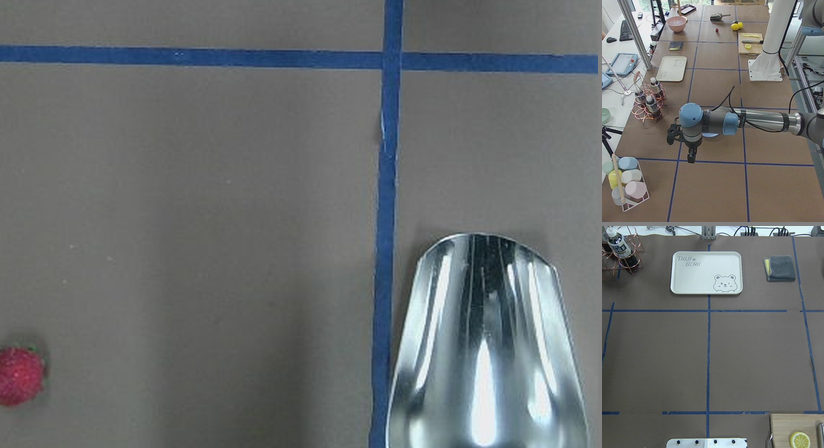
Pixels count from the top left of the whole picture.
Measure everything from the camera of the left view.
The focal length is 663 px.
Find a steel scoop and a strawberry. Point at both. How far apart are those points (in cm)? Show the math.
Steel scoop: pixel (483, 381), depth ≈ 33.9 cm
Strawberry: pixel (11, 375), depth ≈ 36.2 cm
Difference across the image ≈ 25.2 cm
Depth difference = 36.2 - 33.9 = 2.3 cm
Straight-line distance = √(difference across the image² + depth difference²) = √(25.2² + 2.3²) = 25.3 cm
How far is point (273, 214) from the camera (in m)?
0.373
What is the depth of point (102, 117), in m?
0.385
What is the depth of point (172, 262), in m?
0.378
